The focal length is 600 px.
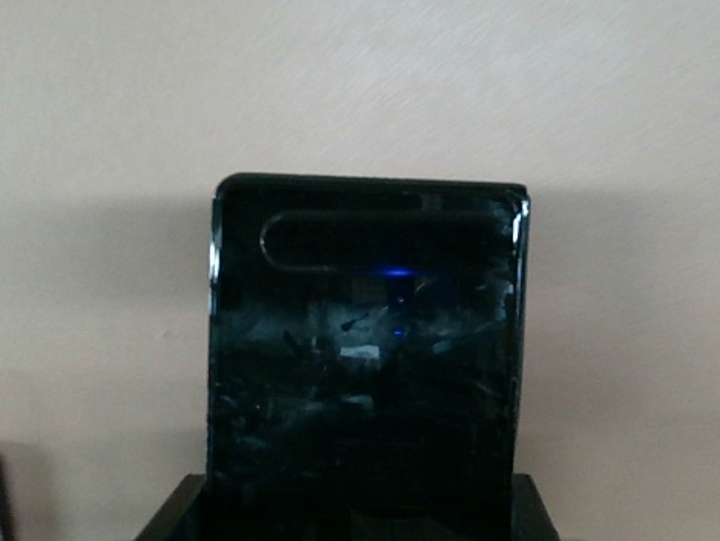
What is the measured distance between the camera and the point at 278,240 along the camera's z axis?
0.129m

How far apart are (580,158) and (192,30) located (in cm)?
11.5

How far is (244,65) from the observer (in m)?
0.170

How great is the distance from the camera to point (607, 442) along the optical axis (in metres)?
0.186

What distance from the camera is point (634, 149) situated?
0.549 ft

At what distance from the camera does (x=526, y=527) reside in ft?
0.407

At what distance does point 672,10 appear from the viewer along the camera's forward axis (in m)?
0.159

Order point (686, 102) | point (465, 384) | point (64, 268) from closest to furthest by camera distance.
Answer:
point (465, 384)
point (686, 102)
point (64, 268)

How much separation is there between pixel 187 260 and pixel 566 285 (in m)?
0.114

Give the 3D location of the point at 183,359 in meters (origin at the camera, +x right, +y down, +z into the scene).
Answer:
(-0.055, 0.028, 0.190)

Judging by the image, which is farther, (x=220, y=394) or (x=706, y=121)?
(x=706, y=121)

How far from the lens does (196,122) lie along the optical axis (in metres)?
0.174

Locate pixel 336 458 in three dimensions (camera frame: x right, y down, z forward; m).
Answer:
(-0.005, 0.041, 0.131)

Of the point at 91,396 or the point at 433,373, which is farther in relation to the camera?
the point at 91,396

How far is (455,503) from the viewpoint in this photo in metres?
0.131

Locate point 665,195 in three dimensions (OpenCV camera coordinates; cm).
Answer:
(8.9, -2.2, 16.9)

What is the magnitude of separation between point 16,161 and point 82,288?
4.1 cm

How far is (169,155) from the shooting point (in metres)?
0.177

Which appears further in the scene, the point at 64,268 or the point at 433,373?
the point at 64,268

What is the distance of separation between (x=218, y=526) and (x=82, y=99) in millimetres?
123

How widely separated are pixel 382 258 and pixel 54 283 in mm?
115

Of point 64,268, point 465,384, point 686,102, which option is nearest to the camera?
point 465,384

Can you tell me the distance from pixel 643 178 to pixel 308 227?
0.103 meters
